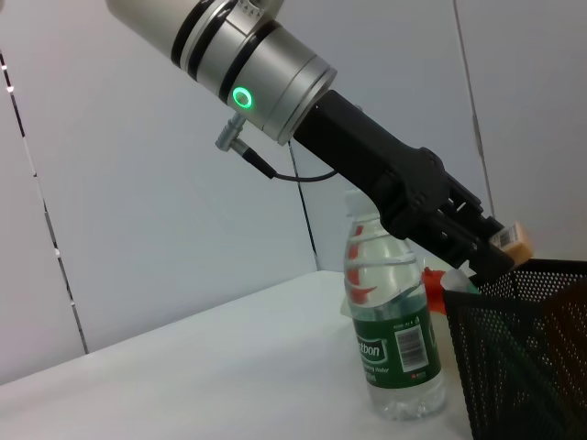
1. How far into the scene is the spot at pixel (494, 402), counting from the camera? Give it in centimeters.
34.3 centimeters.
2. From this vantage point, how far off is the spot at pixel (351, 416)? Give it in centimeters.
45.1 centimeters.
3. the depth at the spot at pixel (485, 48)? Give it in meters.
0.599 meters.
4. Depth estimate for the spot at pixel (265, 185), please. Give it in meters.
0.955 meters.
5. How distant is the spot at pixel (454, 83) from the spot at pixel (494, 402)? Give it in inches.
16.1 inches.
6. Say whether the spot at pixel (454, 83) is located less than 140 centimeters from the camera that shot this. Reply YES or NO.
YES.
